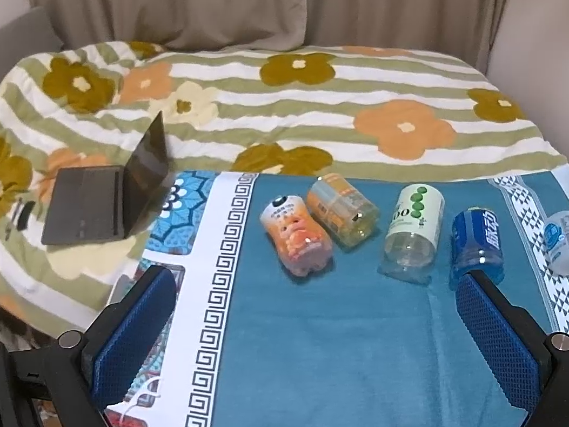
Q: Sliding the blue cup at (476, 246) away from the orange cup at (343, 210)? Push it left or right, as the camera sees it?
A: right
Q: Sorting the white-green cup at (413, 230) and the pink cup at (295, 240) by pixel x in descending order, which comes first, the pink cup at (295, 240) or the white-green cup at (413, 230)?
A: the white-green cup
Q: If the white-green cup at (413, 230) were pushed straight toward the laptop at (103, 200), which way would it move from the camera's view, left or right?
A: left
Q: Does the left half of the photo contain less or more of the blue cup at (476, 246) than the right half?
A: less
